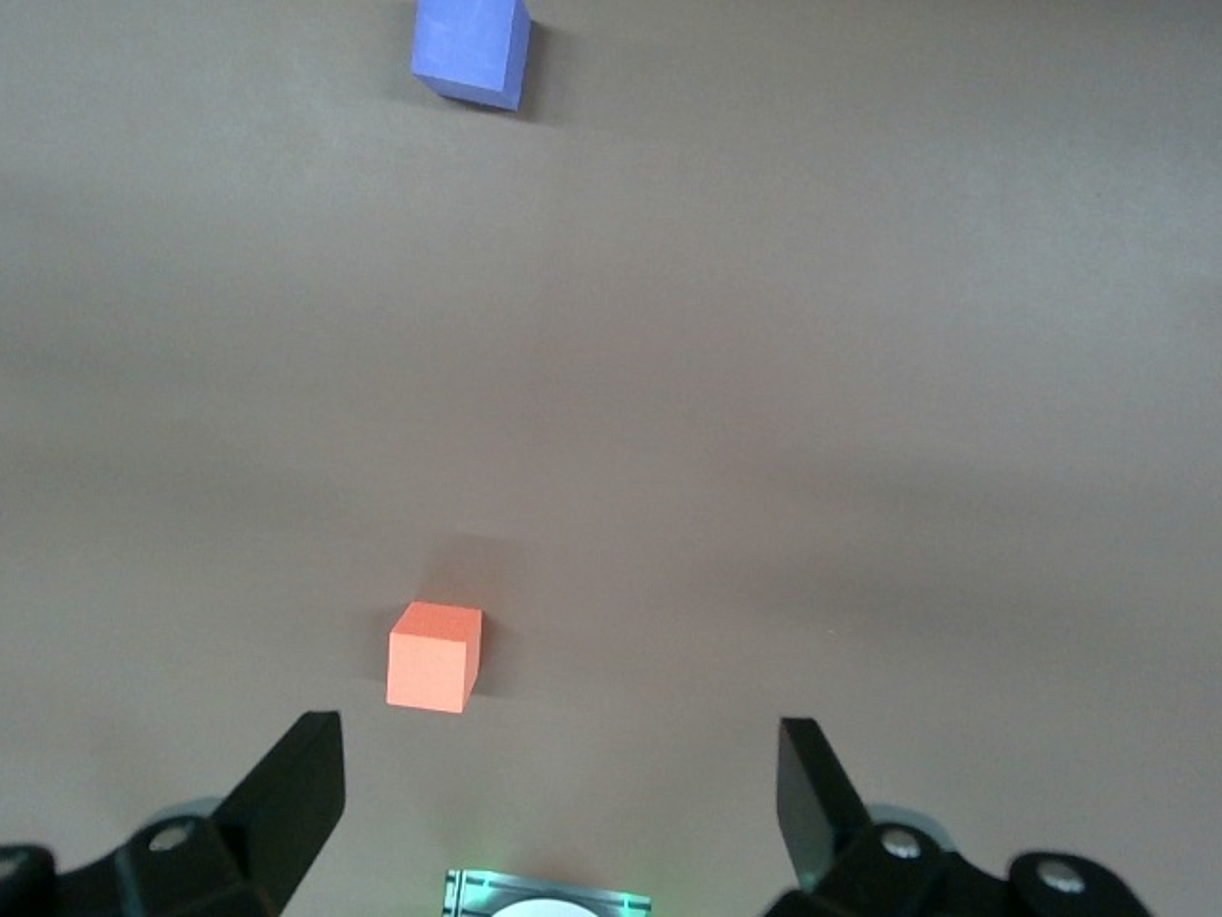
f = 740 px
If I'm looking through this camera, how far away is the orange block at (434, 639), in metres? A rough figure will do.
I'd say 0.57m.
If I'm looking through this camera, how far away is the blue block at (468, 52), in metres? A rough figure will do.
I'd say 0.46m.
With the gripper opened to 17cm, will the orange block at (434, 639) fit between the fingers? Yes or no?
yes
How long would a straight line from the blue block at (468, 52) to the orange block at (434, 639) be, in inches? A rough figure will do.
Around 16in, point to point.
